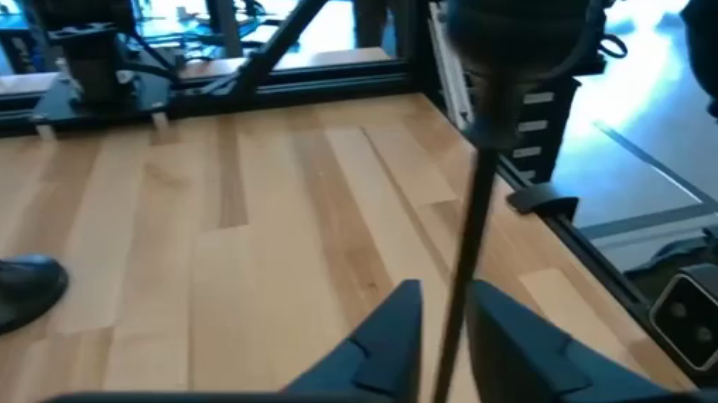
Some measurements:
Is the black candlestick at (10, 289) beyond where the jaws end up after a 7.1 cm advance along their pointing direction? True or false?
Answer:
true
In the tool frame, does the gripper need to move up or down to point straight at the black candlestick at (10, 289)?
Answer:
down
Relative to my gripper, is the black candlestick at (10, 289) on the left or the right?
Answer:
left
